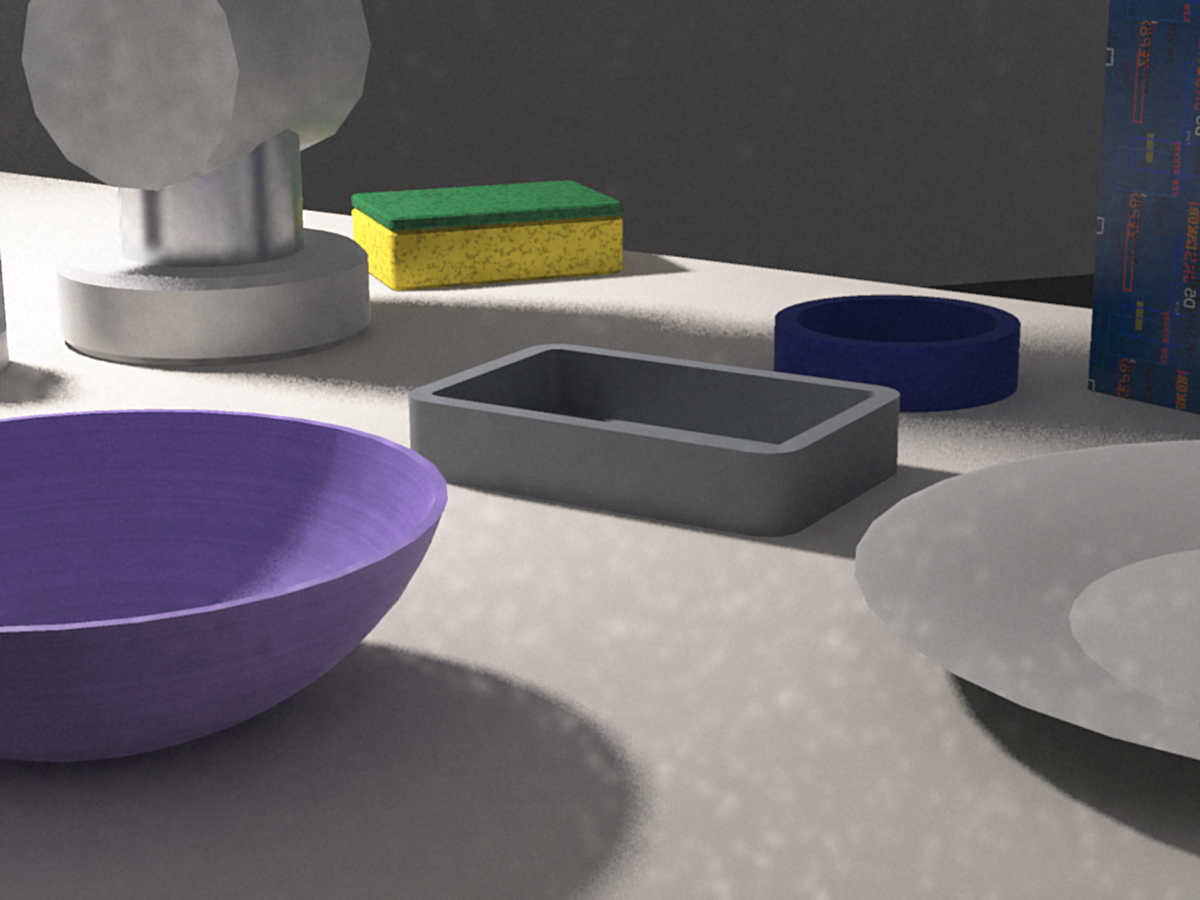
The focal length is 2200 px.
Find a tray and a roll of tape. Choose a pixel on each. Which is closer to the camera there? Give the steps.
Tray: pixel (657, 458), depth ≈ 66.7 cm
Roll of tape: pixel (904, 365), depth ≈ 78.7 cm
Depths: 66.7 < 78.7
Answer: tray
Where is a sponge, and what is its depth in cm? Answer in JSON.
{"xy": [488, 234], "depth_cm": 101.0}
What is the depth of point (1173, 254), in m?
0.781
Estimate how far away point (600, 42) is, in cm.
375.2
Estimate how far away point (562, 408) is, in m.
0.784
